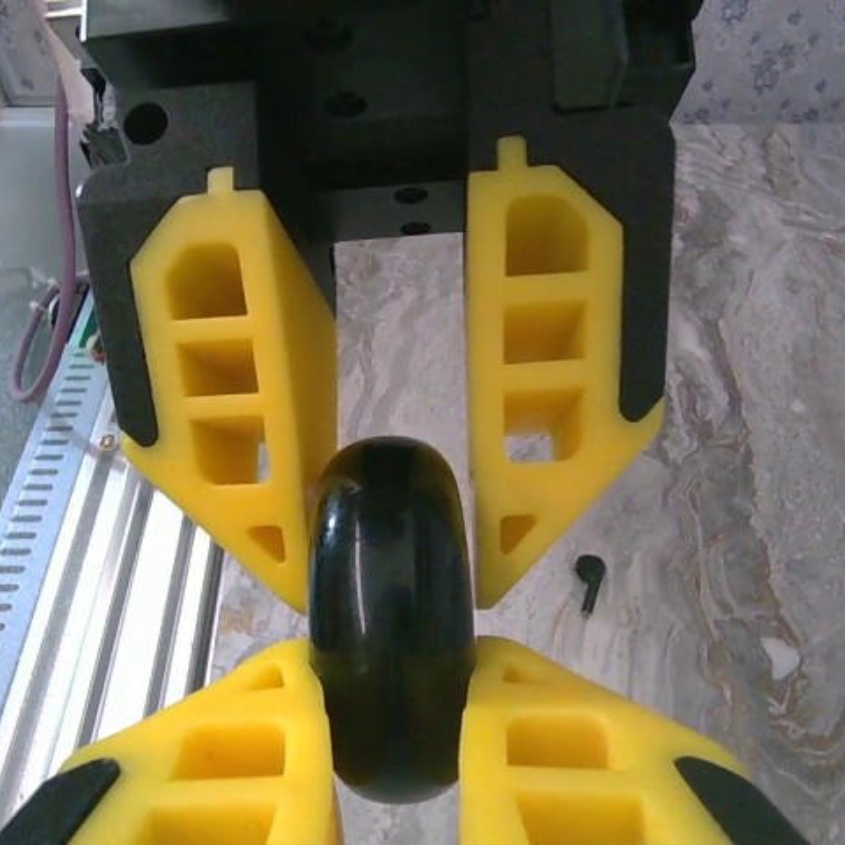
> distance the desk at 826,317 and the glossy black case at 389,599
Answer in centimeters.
54.5
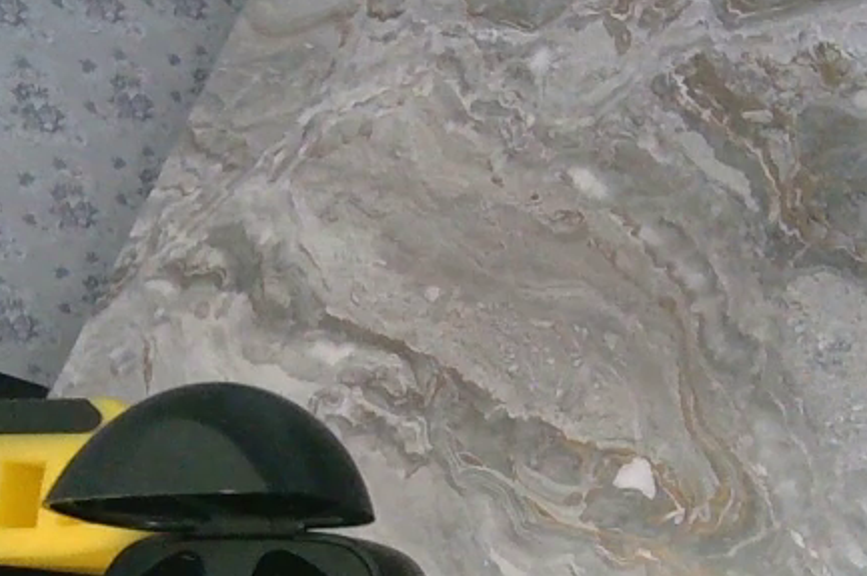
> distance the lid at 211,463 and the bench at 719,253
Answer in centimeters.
35.2
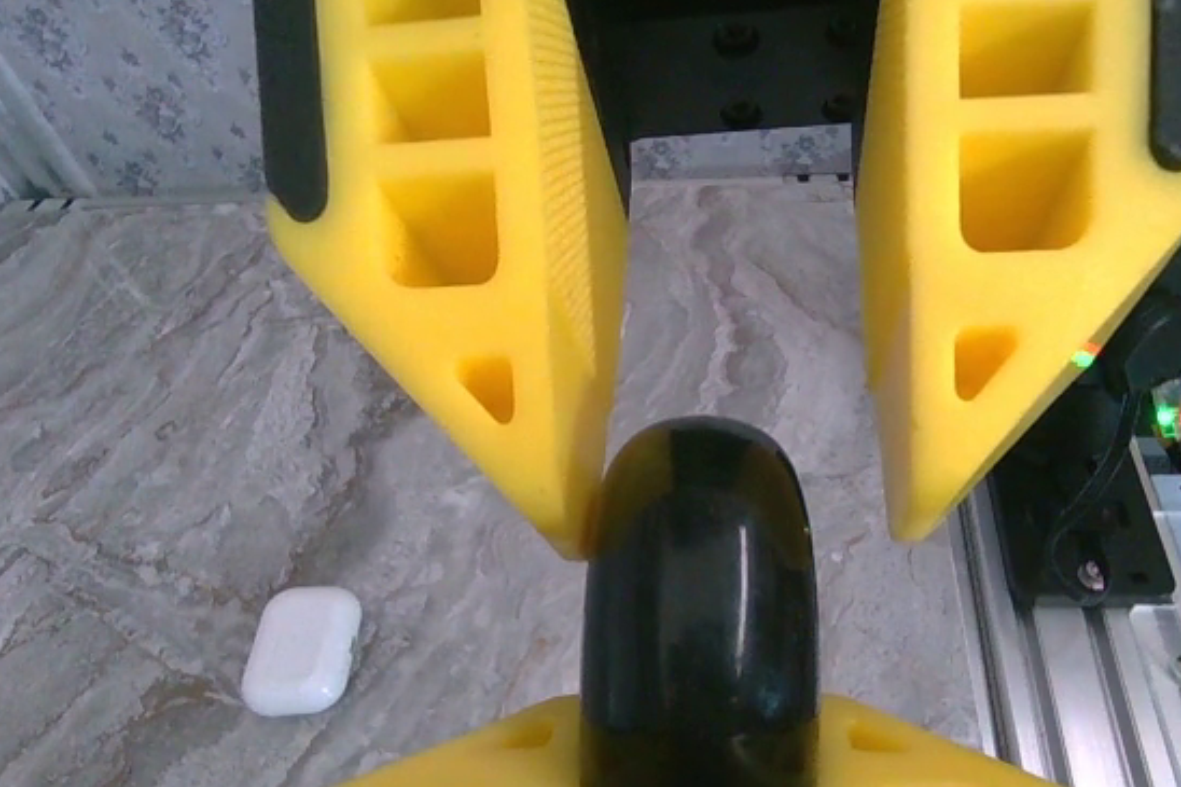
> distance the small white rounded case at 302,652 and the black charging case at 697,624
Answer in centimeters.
35.7
